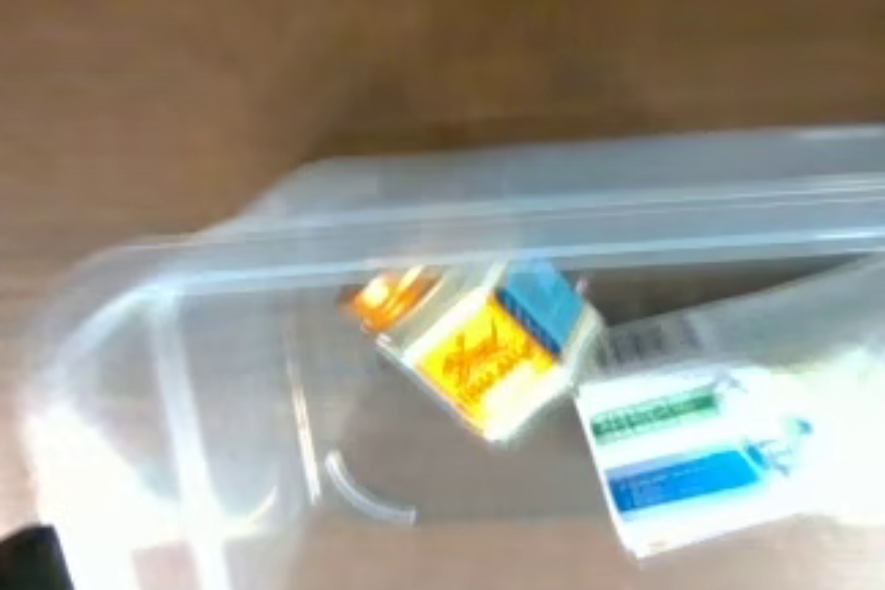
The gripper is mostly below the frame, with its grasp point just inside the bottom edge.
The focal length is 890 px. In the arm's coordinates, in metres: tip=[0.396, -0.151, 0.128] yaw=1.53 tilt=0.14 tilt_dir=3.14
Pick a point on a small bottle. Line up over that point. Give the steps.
Small bottle: at (487, 326)
Going straight down, the gripper lands at: (510, 279)
Offset right in the picture ~ -0.004 m
Offset up in the picture ~ -0.009 m
Picture right, in the arm's axes = (cos(yaw), sin(yaw)) = (cos(1.53), sin(1.53)) = (0.041, 0.999)
Picture up, in the arm's axes = (-sin(yaw), cos(yaw)) = (-0.999, 0.041)
Move = offset right * picture right + offset up * picture up = -0.004 * (0.041, 0.999) + (-0.009) * (-0.999, 0.041) = (0.009, -0.004) m
Target = tip + move = (0.396, -0.151) + (0.009, -0.004) = (0.405, -0.155) m
Length of the move = sqrt(0.009**2 + (-0.004)**2) = 0.010 m
Lined up to begin with (within 0.02 m)? 0.010 < 0.02, so yes
